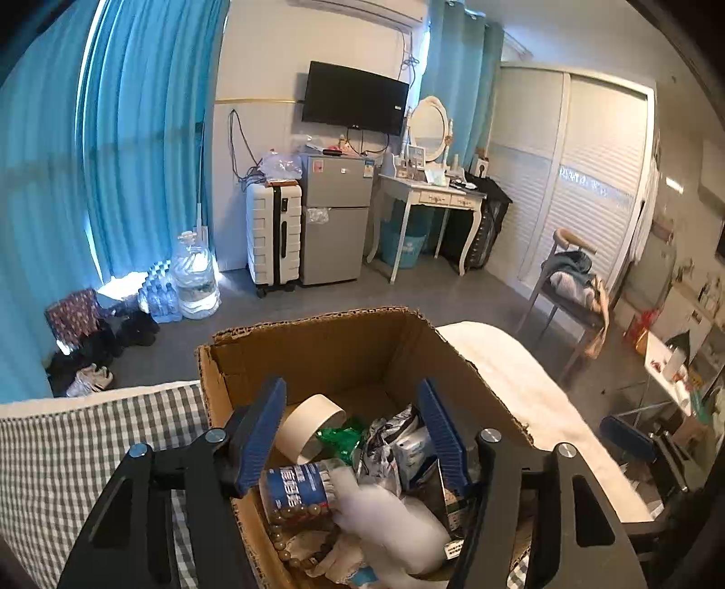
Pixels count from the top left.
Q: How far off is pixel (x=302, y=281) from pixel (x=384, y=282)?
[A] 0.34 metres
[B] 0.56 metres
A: B
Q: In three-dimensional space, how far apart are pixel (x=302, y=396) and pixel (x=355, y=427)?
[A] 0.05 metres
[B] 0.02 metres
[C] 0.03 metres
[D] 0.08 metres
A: D
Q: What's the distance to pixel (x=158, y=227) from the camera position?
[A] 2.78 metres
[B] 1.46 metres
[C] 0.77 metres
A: B
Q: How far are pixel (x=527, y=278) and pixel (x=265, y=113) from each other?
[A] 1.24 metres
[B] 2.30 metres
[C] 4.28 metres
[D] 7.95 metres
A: B
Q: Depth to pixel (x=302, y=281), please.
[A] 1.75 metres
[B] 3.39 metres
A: A
